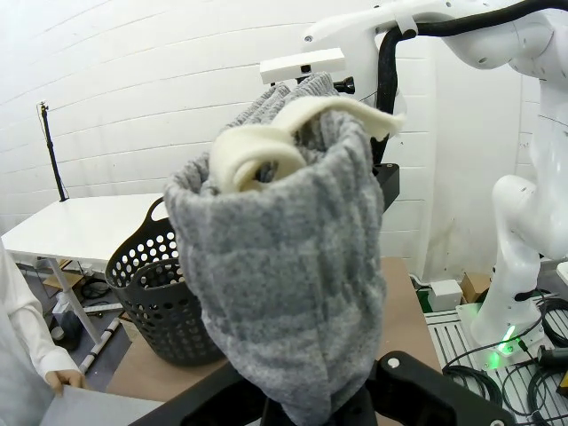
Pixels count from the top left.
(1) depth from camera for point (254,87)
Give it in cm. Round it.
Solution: 151 cm
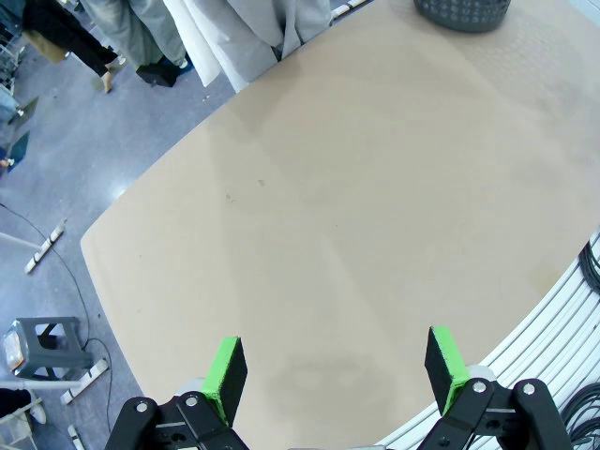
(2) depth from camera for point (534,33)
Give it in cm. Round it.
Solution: 47 cm
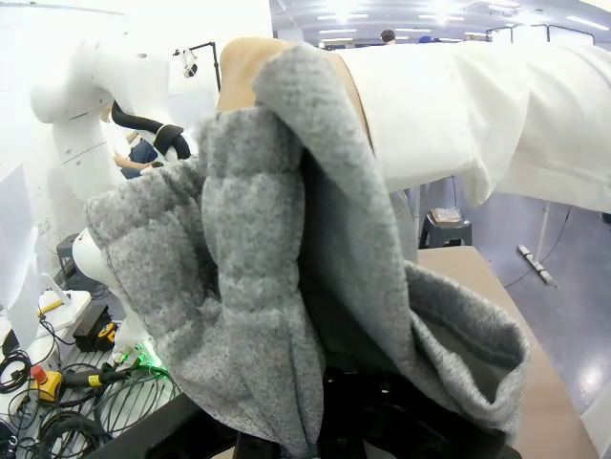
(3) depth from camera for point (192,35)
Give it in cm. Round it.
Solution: 308 cm
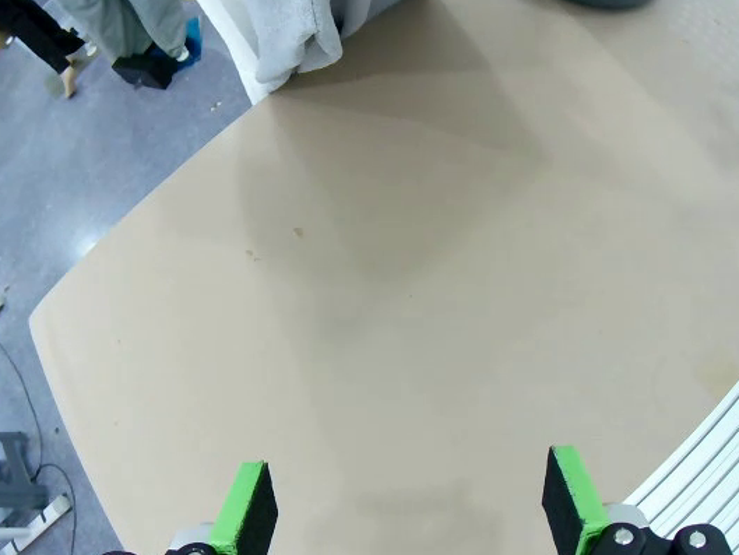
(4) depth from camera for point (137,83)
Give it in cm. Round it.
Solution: 190 cm
